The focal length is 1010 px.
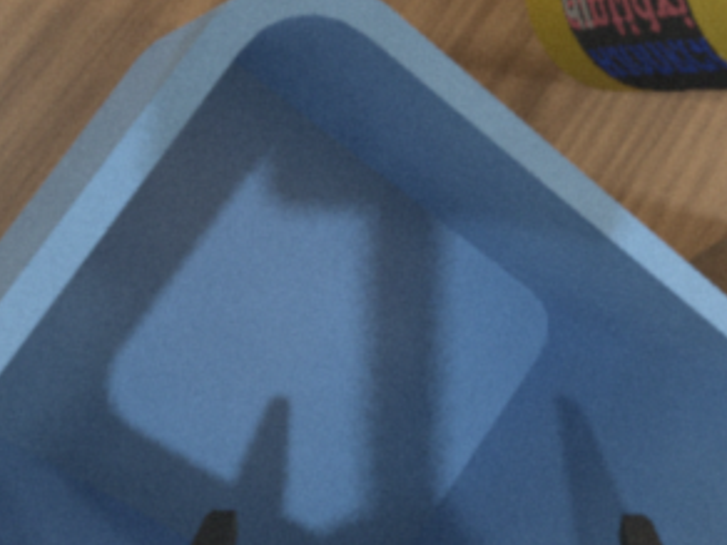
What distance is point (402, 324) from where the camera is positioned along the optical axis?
0.200m

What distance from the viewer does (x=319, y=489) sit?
0.201m

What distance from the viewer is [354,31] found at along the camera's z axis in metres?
0.110

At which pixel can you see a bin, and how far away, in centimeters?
(334, 436), 20.0 centimeters

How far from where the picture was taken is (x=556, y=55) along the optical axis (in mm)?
201

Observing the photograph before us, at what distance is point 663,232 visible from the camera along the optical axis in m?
0.219

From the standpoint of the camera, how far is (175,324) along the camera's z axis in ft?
0.615
